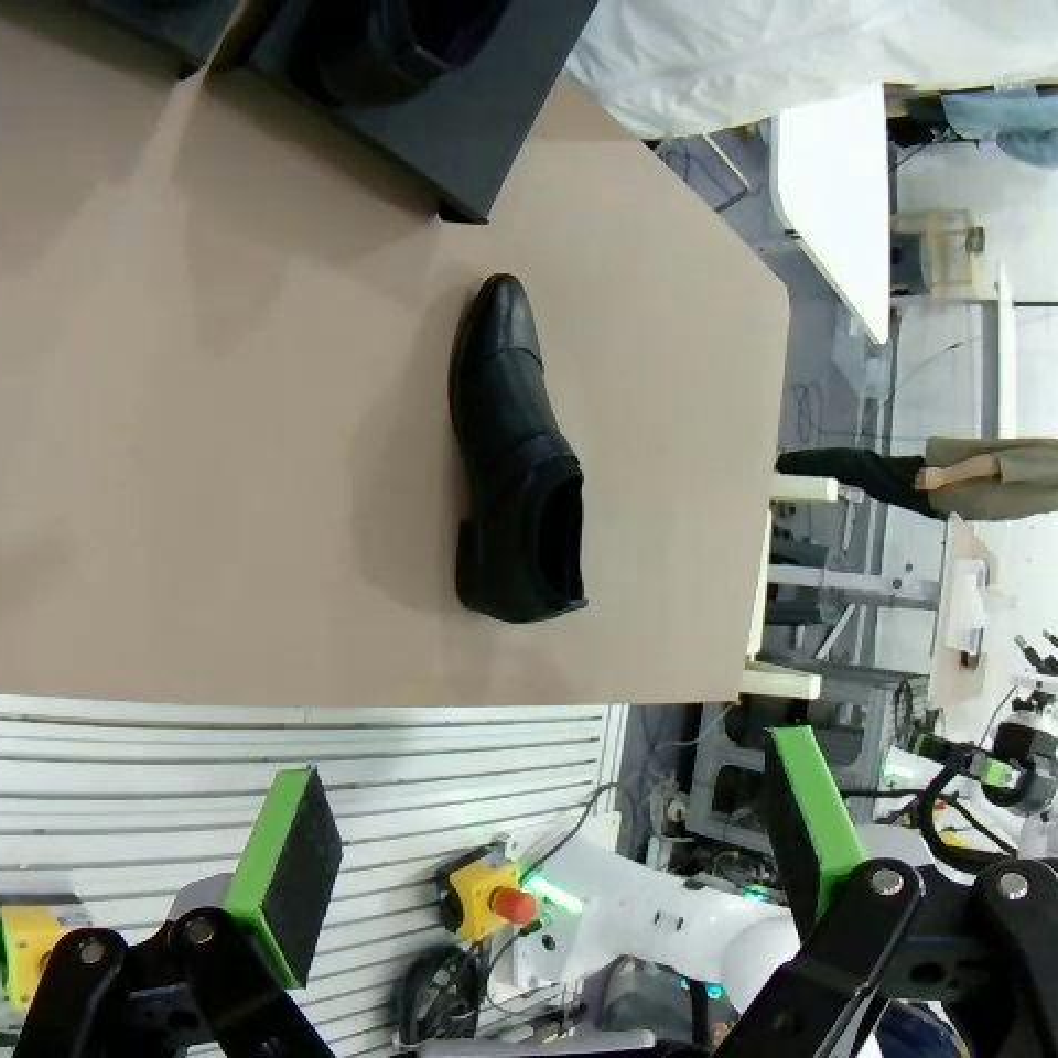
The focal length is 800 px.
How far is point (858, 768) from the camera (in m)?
2.229
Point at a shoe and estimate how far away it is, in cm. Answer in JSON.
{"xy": [519, 541], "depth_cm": 57.8}
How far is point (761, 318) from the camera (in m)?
1.018
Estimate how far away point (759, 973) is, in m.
0.721
